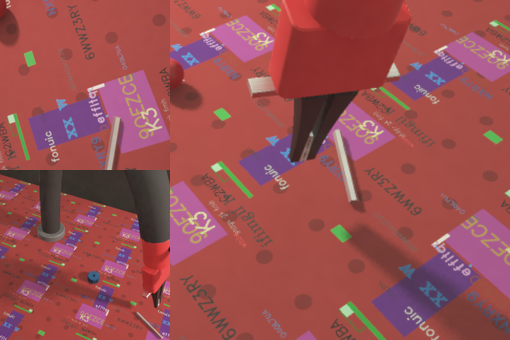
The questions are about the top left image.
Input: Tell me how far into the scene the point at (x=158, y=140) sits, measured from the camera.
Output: 18.8 centimeters
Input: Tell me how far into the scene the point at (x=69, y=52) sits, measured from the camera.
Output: 19.7 centimeters
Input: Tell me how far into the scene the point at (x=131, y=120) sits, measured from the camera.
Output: 19.0 centimeters
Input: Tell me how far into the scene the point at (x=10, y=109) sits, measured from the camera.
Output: 19.3 centimeters
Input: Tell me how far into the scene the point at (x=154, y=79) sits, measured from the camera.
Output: 19.2 centimeters
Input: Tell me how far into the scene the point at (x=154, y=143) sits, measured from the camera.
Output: 18.7 centimeters
